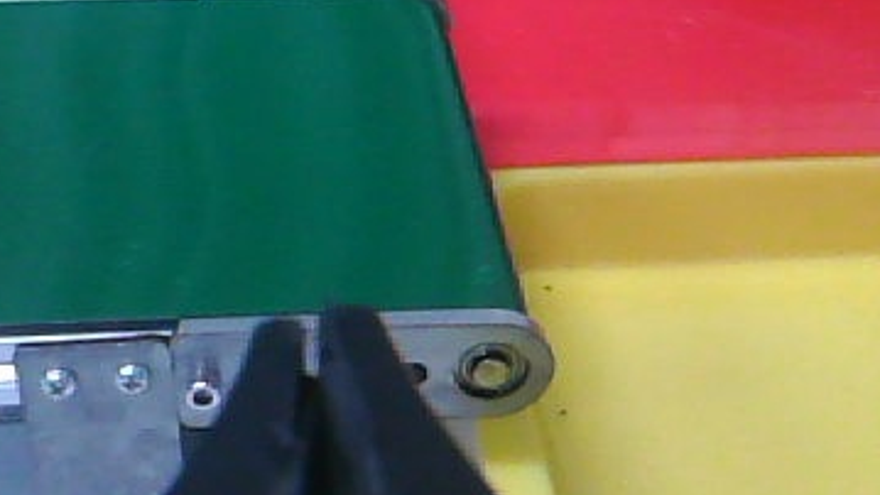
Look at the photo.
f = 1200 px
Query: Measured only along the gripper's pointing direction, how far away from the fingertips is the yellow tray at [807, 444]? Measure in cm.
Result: 16.4 cm
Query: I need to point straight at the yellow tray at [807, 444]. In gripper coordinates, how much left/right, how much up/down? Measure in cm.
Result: Right by 12.5 cm, then down by 12.7 cm
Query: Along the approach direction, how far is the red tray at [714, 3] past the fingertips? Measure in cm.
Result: 40.7 cm
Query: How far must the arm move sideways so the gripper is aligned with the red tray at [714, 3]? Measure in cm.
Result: Right by 17.1 cm
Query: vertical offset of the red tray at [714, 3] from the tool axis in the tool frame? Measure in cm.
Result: Down by 8.2 cm
